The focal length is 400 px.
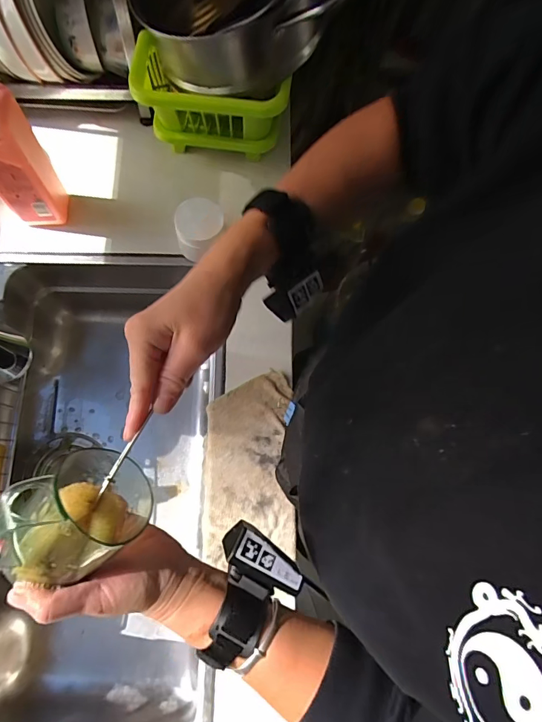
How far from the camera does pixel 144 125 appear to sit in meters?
0.752

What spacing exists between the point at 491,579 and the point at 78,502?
0.247 m

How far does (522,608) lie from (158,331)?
24.6cm

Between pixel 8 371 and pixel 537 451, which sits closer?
pixel 537 451

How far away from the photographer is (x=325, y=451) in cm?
34.7

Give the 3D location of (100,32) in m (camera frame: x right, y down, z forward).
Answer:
(-0.281, -0.528, 0.623)

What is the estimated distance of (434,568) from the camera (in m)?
0.235

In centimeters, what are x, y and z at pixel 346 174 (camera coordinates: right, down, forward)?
(5.5, -14.7, 33.1)

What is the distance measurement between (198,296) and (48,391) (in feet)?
2.330

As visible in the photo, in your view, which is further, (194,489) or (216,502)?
(194,489)

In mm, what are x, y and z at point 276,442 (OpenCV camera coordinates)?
(0, 132, 640)

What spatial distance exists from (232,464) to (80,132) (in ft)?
2.252

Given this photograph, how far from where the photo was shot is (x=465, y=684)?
0.200 m

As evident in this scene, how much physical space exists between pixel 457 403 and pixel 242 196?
63.7 cm

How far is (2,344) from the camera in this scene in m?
0.396

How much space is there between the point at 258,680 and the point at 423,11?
52.21 inches

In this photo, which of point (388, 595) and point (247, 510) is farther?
point (247, 510)

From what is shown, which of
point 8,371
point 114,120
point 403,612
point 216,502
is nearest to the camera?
point 403,612

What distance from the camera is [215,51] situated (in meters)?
0.520

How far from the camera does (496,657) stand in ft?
0.632

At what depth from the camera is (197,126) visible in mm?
689

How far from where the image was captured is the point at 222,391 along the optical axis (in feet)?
2.127

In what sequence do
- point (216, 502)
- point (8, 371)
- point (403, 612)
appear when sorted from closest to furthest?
point (403, 612) < point (8, 371) < point (216, 502)
